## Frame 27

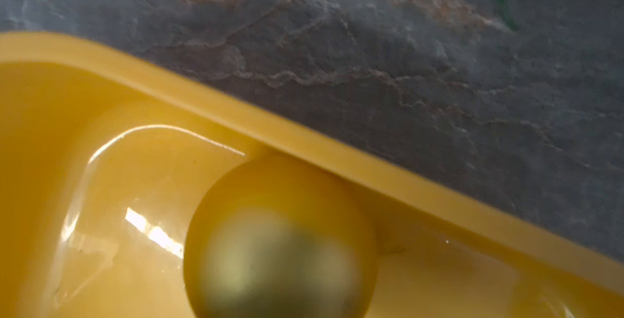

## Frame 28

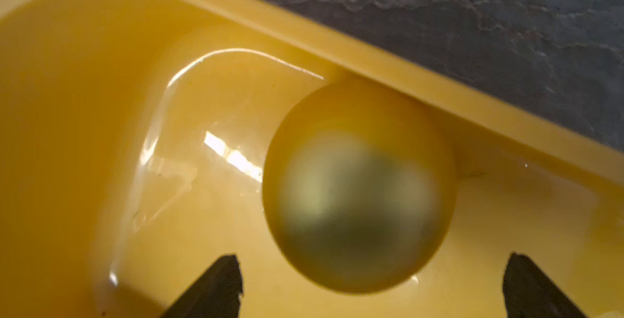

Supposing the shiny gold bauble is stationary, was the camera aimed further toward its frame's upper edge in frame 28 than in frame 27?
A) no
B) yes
A
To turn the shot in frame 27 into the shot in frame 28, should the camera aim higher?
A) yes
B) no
B
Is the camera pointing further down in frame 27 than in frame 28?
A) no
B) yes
A
